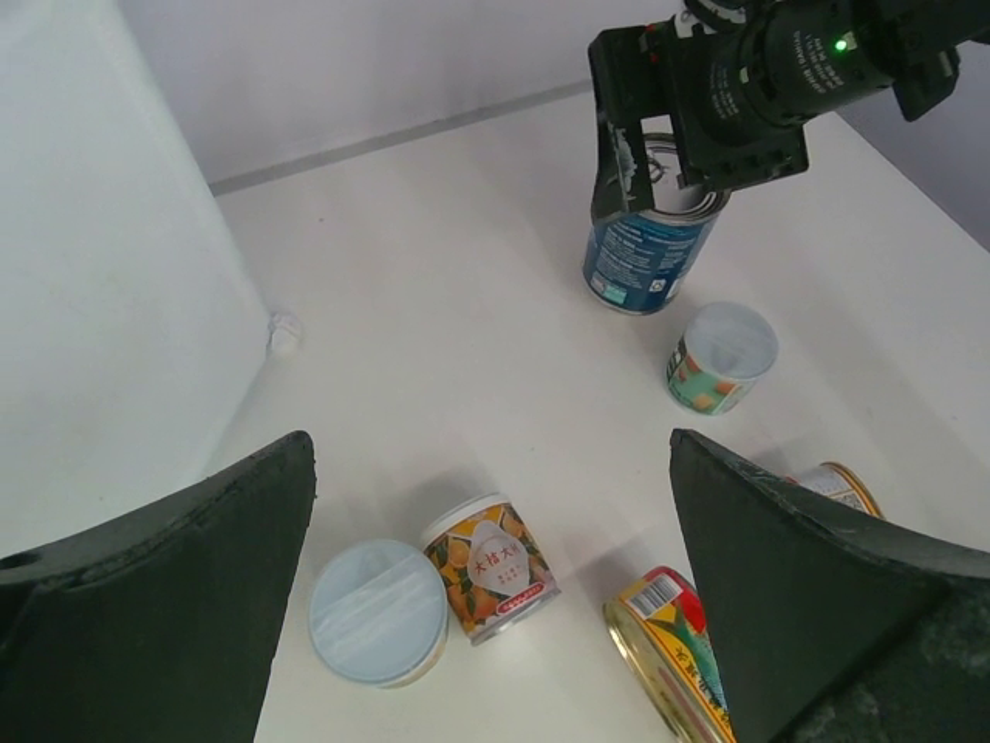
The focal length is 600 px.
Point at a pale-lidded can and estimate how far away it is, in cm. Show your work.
Position in the image: (375, 612)
Edges: (378, 539), (378, 686)
Size in the image = 686 - 539 = 147 px
Actual size ≈ 7.5 cm
Distance = focal length * actual size / size in the image = 600 * 7.5 / 147 = 30.6 cm
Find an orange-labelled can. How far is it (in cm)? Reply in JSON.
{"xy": [492, 565], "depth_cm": 35.8}
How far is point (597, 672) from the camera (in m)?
0.391
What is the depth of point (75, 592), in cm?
6.5
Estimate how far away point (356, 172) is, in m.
0.603
